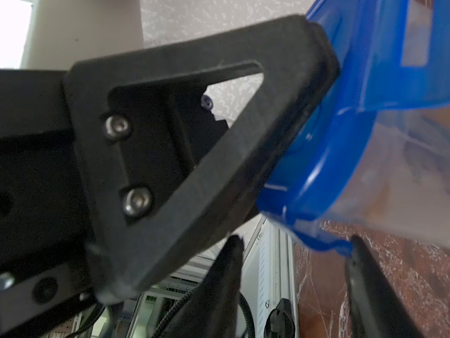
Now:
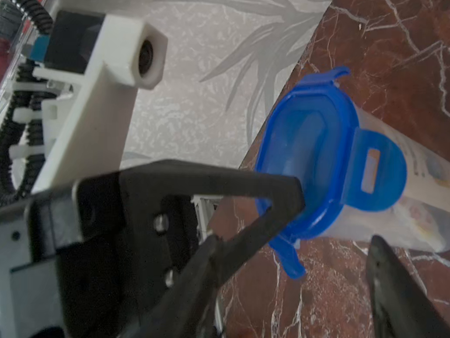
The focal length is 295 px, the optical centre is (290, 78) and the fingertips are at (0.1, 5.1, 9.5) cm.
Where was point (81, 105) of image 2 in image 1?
[37, 6]
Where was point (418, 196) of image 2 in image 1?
out of view
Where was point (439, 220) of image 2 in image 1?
out of view
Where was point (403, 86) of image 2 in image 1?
out of view
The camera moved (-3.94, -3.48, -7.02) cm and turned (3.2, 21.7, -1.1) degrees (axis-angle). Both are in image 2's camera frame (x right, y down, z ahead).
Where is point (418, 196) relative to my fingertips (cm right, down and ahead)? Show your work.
Match in image 1: out of view, so can't triangulate
Depth ≈ 18.6 cm
Right of the camera ≈ 8.1 cm
Down from the camera ≈ 7.0 cm
Offset = (right, down, depth) − fingertips = (8.1, 7.0, 18.6) − (0.1, 5.1, 9.5) = (8.0, 1.9, 9.1) cm
Between the fingers? no
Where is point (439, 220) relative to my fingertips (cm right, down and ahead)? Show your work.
Match in image 1: out of view, so can't triangulate
Depth ≈ 20.0 cm
Right of the camera ≈ 10.1 cm
Down from the camera ≈ 9.0 cm
Offset = (right, down, depth) − fingertips = (10.1, 9.0, 20.0) − (0.1, 5.1, 9.5) = (10.0, 3.9, 10.5) cm
Between the fingers? no
